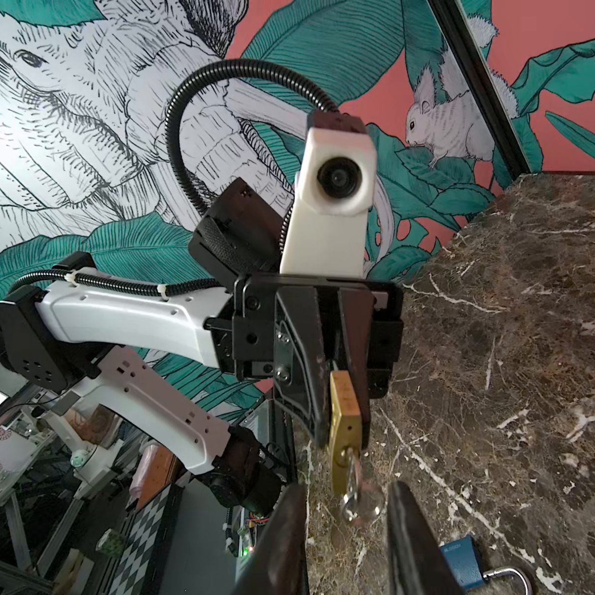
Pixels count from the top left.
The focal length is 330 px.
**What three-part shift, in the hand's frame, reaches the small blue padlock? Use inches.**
About 4.6 inches to the right, 10.0 inches down and 4.9 inches forward.

